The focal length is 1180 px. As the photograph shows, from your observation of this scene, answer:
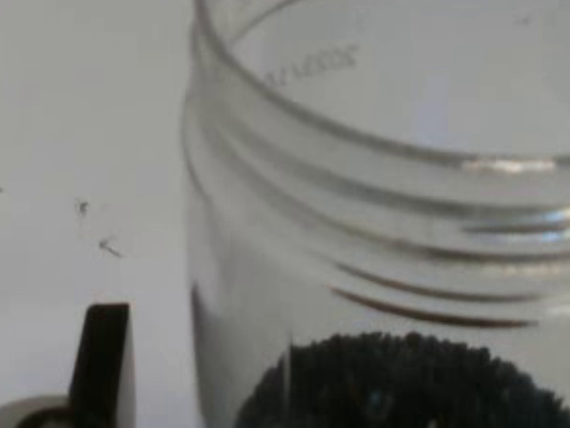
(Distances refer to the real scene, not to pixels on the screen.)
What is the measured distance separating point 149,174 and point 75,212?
0.090 feet

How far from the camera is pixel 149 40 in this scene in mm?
417

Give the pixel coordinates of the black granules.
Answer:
(410,417)

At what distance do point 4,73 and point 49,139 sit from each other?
4.0 cm

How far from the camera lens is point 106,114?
388 millimetres

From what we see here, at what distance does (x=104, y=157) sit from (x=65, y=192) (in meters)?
0.02

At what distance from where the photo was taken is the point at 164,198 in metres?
0.36

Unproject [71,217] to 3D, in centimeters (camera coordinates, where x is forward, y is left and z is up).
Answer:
(35.4, 6.4, -0.1)

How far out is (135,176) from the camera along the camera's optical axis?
14.44 inches

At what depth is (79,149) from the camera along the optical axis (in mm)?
375

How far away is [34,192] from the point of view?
1.182 ft

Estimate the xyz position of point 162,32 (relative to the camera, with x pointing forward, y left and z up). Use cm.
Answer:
(42.0, 4.4, 6.5)

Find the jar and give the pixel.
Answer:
(483, 233)

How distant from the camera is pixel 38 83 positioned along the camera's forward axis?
1.306 feet

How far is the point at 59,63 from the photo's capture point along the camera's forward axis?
406mm
